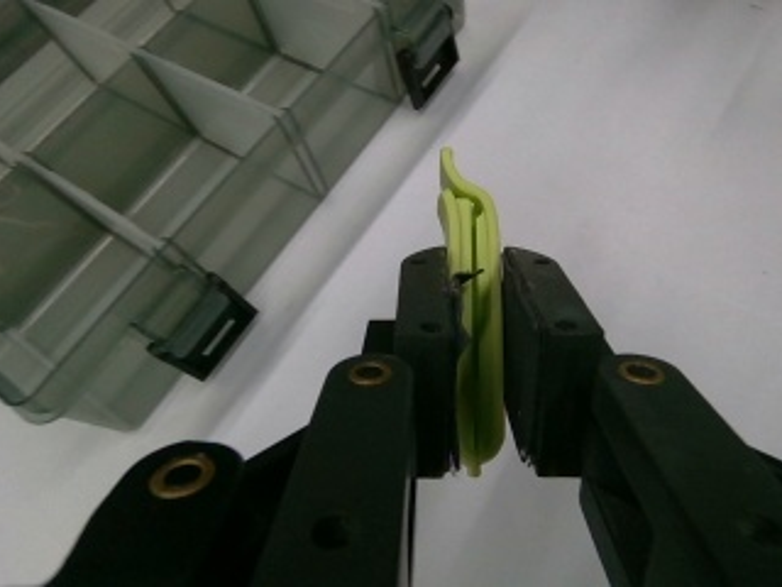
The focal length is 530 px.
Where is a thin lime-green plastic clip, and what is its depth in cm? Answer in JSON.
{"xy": [467, 204], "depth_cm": 9.7}
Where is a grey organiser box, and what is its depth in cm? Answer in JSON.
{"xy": [147, 128], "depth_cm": 18.5}
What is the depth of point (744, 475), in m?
0.056
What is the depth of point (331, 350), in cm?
16.3
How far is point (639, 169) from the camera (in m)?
0.177
